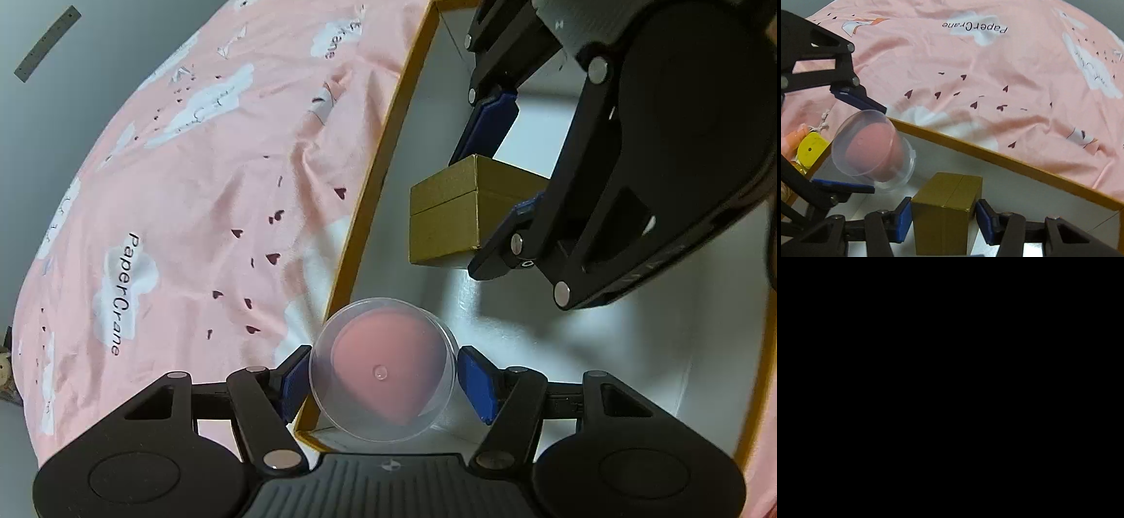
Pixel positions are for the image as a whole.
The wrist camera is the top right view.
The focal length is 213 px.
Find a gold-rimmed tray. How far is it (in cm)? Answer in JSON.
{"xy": [1005, 158], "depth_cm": 18.8}
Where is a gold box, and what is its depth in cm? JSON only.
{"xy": [946, 209], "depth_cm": 11.8}
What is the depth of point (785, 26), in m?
0.08
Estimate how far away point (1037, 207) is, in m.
0.22
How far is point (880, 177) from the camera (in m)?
0.17
